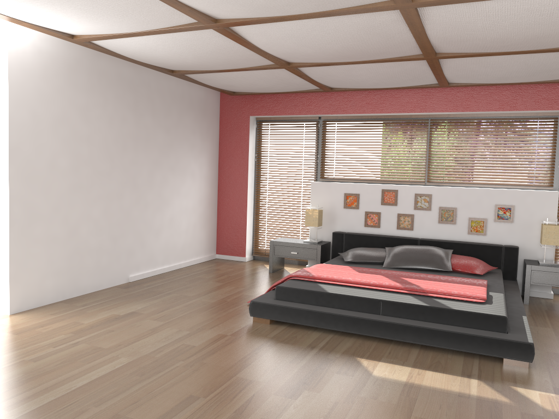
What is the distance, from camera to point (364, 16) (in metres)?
3.29

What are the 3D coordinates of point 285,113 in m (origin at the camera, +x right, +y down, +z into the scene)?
(0.08, -1.32, 6.69)

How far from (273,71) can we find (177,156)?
5.96 feet

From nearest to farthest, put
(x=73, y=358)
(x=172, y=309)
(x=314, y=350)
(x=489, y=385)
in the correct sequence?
(x=489, y=385)
(x=73, y=358)
(x=314, y=350)
(x=172, y=309)

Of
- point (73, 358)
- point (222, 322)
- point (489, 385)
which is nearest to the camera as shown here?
point (489, 385)

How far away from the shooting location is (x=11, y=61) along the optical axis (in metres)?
4.02

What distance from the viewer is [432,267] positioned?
5.10 m

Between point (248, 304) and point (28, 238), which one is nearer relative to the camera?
point (28, 238)

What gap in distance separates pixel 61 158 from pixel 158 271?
1.97 m

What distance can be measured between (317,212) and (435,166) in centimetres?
160

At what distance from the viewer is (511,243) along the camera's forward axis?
18.2 ft

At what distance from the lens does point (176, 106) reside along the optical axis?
6126mm

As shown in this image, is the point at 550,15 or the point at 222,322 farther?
the point at 222,322

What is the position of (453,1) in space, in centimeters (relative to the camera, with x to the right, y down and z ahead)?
(106, -126, 294)

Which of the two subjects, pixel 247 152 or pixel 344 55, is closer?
pixel 344 55

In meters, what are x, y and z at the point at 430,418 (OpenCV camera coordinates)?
(0.81, 1.12, 2.60)

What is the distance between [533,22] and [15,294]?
452 centimetres

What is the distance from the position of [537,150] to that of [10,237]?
563 cm

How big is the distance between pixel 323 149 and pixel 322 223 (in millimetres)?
1037

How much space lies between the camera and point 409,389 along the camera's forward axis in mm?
2943

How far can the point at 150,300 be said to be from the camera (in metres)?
4.77

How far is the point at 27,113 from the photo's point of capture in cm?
419

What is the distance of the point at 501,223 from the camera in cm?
558
